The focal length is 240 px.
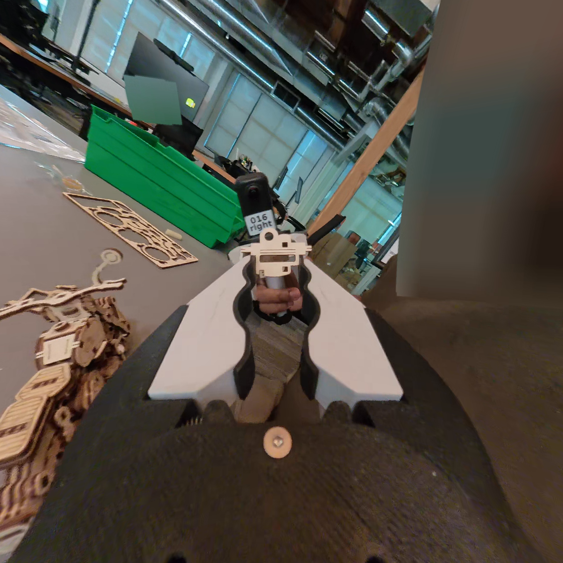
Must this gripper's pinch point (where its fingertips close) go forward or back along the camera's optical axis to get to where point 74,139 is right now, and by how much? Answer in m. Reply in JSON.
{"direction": "forward", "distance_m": 0.371}

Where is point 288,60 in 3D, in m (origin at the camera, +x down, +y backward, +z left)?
(-3.981, -4.262, -0.124)

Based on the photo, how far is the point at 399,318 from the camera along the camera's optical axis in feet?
0.818

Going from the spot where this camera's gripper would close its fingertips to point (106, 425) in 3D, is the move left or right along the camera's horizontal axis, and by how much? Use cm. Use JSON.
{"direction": "left", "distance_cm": 4.2}

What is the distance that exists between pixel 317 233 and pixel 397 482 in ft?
7.483

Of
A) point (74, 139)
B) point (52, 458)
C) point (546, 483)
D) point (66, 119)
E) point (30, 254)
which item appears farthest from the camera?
point (66, 119)

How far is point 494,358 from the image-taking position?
163mm

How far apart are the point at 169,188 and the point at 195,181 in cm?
5.1

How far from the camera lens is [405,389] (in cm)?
6.5

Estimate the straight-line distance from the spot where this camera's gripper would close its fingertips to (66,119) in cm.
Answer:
483.2

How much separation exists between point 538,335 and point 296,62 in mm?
5775

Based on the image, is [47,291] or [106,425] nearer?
[106,425]

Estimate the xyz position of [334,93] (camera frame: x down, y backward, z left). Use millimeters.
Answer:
(-3520, -4427, -987)

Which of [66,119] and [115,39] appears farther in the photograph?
[115,39]

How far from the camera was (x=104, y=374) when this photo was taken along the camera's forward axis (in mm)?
129

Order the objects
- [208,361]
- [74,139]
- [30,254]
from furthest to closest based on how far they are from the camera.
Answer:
[74,139] > [30,254] > [208,361]

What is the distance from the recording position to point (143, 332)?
0.205m

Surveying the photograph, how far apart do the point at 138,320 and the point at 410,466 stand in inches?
8.92

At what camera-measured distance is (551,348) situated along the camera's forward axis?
0.477 ft

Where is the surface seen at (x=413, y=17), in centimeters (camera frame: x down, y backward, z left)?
(-210.8, -188.8, -105.3)

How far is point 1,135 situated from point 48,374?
0.454m

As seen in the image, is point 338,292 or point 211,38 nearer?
point 338,292

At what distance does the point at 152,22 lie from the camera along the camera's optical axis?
16.342 feet

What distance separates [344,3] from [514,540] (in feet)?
14.906

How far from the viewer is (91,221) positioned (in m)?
0.298

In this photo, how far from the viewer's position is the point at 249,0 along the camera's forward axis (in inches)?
136.30

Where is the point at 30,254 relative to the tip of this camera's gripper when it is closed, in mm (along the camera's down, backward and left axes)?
(-9, -49, 214)
